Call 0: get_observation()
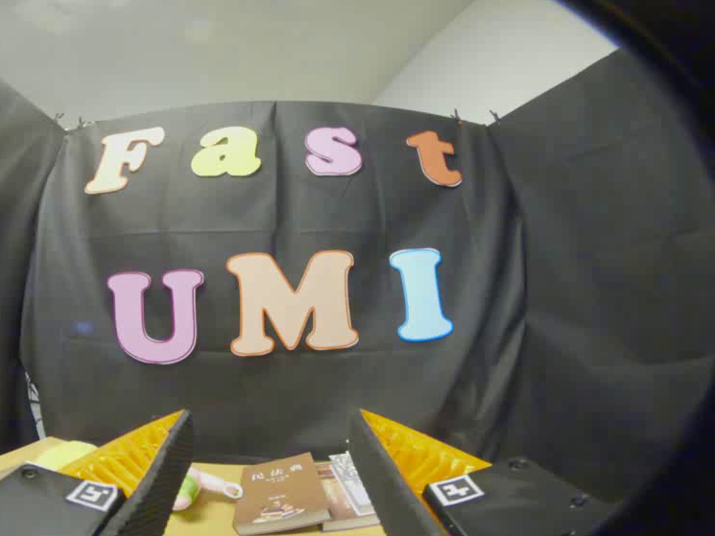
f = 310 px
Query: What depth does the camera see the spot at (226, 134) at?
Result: Approximately 915mm.
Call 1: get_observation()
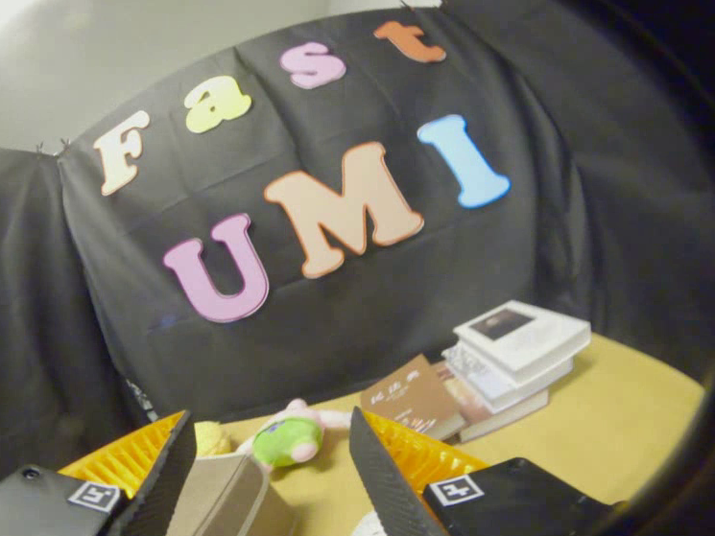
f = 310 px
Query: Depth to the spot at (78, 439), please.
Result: Approximately 474mm.
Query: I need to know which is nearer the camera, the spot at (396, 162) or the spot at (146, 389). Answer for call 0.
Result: The spot at (146, 389).
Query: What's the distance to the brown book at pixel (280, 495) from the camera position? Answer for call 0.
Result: Approximately 413mm.
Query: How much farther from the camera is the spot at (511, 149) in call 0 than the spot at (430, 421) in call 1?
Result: 649mm.
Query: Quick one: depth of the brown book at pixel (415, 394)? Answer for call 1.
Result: Approximately 537mm.
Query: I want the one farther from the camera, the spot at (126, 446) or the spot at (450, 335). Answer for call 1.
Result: The spot at (450, 335).
